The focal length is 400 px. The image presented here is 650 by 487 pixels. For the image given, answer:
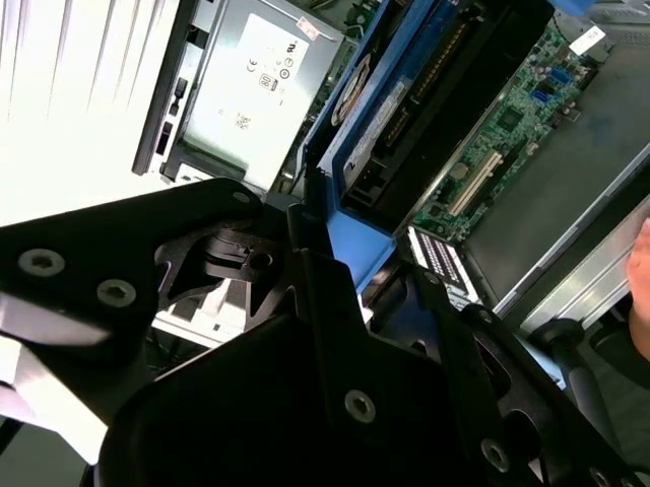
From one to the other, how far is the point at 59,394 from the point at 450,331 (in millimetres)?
80

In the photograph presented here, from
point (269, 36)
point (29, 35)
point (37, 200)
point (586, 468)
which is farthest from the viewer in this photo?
point (37, 200)

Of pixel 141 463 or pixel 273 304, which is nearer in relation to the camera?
pixel 141 463

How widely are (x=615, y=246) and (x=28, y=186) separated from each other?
2.473ft

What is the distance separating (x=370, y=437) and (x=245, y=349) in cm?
2.6

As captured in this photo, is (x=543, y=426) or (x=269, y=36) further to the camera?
(x=269, y=36)

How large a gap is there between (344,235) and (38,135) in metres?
0.490

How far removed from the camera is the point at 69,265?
0.067 meters

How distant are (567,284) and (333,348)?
0.590 metres

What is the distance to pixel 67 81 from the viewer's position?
430mm

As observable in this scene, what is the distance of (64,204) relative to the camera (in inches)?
19.97

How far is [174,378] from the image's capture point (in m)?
0.063

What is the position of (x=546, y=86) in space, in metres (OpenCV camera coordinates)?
(0.226, -0.157, 0.403)

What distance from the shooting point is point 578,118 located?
40.3 centimetres

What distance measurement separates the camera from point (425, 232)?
490mm

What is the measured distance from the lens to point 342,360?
2.84 inches

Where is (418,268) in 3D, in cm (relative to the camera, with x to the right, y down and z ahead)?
(3.0, 0.9, 12.8)

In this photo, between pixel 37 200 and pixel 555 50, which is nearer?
pixel 555 50

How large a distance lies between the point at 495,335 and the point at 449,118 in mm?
64

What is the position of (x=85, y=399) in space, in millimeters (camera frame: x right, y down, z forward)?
(-36, 24, 61)

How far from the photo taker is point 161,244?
8.1 centimetres

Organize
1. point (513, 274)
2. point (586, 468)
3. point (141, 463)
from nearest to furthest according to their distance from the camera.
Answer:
point (141, 463) < point (586, 468) < point (513, 274)

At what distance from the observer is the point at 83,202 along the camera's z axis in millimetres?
505
